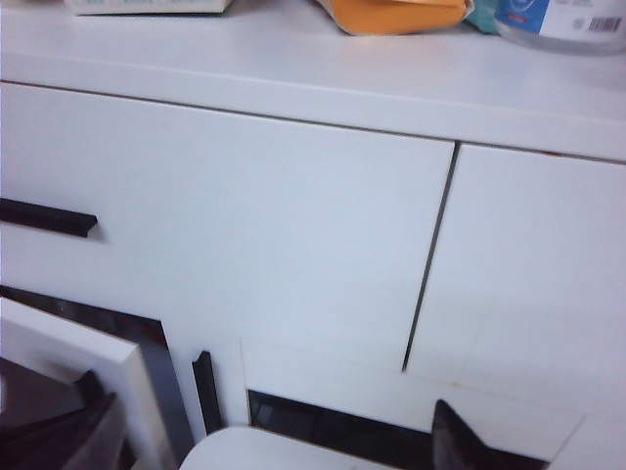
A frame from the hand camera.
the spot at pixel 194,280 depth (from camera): 32.3cm
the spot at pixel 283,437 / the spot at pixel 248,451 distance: 3.3cm
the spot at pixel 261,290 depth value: 31.2cm
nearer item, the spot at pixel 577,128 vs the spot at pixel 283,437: The spot at pixel 577,128
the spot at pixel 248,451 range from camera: 39.6cm
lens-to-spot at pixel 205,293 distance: 32.8cm
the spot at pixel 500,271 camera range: 25.4cm
